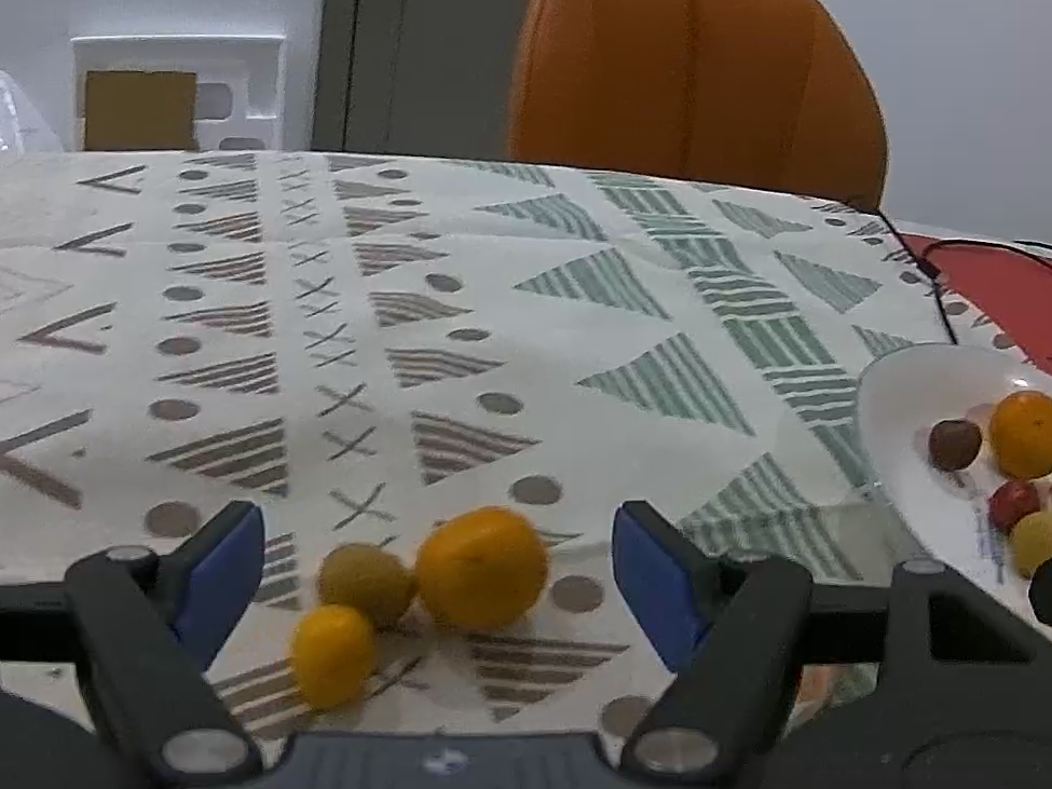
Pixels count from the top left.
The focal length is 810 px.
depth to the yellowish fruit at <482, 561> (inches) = 8
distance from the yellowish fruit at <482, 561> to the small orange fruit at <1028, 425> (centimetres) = 27
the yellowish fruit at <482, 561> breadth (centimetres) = 4
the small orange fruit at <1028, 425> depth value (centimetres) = 29
